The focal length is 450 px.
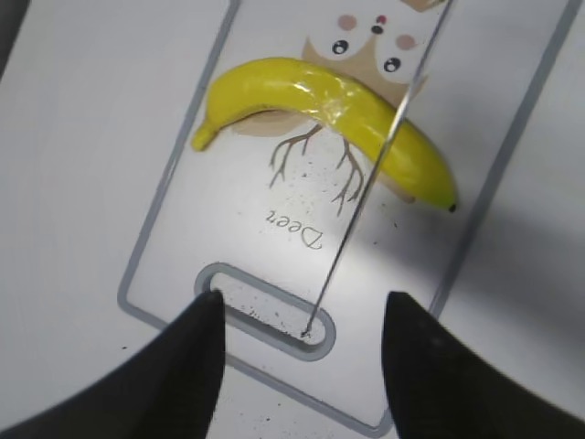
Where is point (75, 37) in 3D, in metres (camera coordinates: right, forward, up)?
(-0.176, 0.361, 0.134)

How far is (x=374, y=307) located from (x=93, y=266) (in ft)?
0.733

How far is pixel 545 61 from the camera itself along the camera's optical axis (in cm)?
28.9

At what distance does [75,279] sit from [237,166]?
16.6 cm

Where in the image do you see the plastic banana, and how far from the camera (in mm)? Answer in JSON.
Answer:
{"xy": [334, 110], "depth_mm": 282}

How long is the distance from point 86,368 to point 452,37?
37.1cm

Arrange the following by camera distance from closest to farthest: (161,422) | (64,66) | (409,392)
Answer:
(161,422) → (409,392) → (64,66)

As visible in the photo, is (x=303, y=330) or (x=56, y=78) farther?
(x=56, y=78)

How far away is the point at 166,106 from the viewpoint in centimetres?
34.6

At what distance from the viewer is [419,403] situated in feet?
0.300

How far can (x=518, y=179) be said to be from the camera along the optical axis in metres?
0.296

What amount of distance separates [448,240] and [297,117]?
0.134m

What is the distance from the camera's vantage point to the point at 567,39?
28.7 cm

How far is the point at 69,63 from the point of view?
363 millimetres

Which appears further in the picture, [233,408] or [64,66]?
[64,66]

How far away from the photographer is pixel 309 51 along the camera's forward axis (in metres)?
0.321

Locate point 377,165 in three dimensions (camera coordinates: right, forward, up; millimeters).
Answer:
(51, 282, 26)

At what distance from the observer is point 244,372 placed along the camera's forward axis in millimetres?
337
